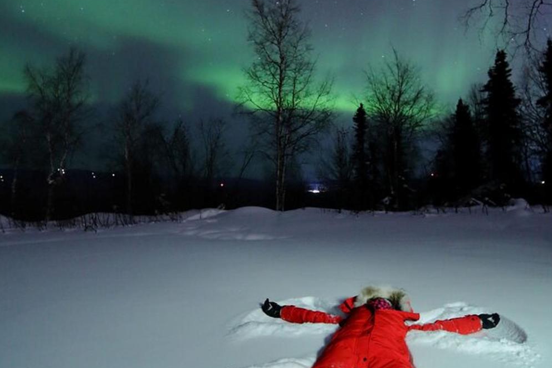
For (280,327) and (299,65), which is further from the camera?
(299,65)

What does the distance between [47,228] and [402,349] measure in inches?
373

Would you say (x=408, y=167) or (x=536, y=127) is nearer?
(x=536, y=127)

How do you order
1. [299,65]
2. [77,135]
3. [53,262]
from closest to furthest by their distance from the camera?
[53,262] → [299,65] → [77,135]

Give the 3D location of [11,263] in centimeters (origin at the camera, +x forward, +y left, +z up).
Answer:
(504, 371, -111)

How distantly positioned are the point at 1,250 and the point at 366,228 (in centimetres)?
670

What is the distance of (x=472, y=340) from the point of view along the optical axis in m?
2.56

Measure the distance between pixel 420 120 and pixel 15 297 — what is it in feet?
57.3

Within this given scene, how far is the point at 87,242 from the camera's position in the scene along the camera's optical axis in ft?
21.6

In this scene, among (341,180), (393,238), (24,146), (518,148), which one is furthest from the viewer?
(341,180)

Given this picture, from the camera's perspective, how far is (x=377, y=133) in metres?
23.0

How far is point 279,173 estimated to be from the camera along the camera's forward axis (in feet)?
44.6

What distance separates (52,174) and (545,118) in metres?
29.5

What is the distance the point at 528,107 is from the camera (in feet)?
79.9

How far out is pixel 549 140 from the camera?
78.5 ft

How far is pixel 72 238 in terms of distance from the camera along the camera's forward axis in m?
7.16

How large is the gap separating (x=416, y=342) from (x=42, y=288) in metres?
3.76

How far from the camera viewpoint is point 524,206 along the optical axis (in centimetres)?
943

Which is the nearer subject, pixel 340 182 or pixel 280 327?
pixel 280 327

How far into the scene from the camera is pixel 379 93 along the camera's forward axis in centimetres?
1764

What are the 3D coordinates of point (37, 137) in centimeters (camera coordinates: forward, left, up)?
(1824, 1218, 239)

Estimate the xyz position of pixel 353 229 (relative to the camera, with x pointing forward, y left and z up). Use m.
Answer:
(7.81, -1.66, -0.97)

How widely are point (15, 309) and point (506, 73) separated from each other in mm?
30706
